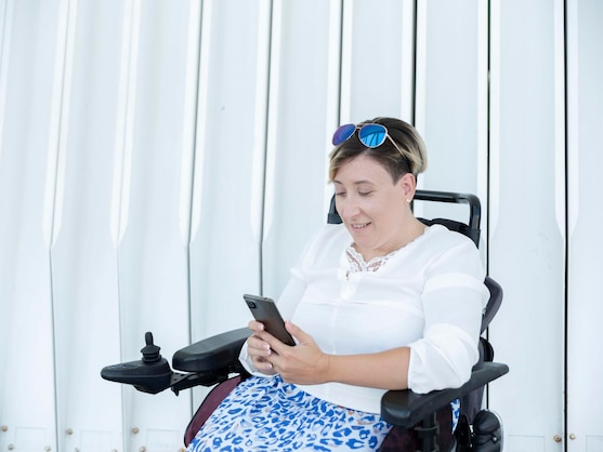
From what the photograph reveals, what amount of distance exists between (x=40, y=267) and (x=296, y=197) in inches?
40.4

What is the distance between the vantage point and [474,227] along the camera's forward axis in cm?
147

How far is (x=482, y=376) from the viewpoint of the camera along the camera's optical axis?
116 centimetres

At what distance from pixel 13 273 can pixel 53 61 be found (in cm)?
84

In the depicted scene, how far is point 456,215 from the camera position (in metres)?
2.06

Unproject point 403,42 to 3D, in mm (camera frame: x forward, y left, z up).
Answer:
(2061, -354, 639)

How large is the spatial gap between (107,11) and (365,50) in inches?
39.2

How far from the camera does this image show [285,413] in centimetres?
132

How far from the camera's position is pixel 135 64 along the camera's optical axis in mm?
2180

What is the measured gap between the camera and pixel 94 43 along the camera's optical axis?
2245mm

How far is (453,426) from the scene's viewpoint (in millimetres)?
1217

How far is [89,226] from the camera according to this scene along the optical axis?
2235 mm

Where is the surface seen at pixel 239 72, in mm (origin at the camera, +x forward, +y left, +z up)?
(2158, 226, 560)

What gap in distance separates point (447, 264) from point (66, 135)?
160 centimetres

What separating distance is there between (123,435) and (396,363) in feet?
4.78

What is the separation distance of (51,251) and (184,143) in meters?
0.66

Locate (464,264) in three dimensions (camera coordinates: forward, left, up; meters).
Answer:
(1.26, -0.35, -0.08)

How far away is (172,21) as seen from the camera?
2.20 metres
